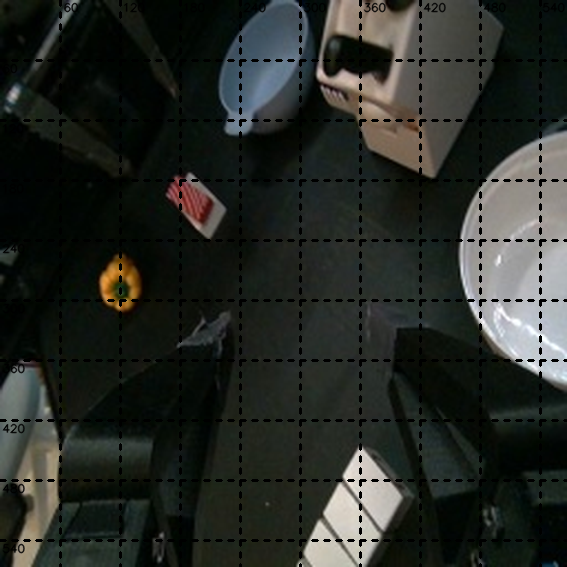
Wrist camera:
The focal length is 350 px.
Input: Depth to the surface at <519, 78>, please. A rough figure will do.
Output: Around 11 in.
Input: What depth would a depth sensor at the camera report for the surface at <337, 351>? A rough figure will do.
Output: Around 12 in.
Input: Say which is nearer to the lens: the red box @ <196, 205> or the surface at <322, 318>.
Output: The surface at <322, 318>.
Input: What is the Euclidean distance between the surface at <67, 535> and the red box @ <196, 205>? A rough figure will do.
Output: Around 15 in.
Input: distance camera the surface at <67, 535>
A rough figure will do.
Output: Around 3 in.
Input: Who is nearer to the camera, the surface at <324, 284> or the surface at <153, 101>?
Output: The surface at <324, 284>.
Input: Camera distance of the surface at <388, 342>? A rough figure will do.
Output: Around 5 in.
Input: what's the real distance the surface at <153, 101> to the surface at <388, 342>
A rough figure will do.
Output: Around 23 in.
